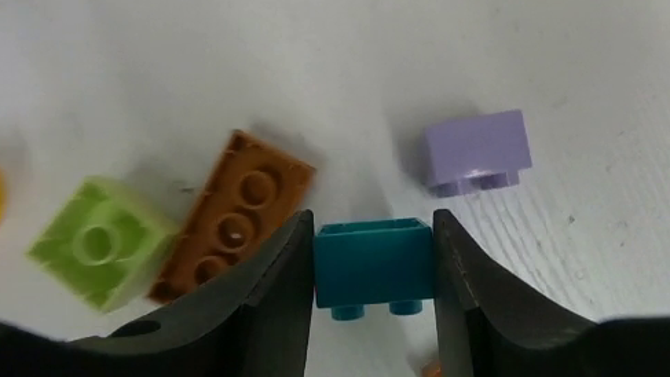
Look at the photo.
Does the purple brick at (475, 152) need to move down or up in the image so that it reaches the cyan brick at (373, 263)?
down

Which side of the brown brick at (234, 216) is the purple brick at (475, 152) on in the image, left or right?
right

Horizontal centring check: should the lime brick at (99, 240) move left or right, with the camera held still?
right

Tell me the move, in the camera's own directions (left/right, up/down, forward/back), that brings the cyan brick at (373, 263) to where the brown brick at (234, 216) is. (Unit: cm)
4.9 to the left / 0.7 up / 4.2 forward

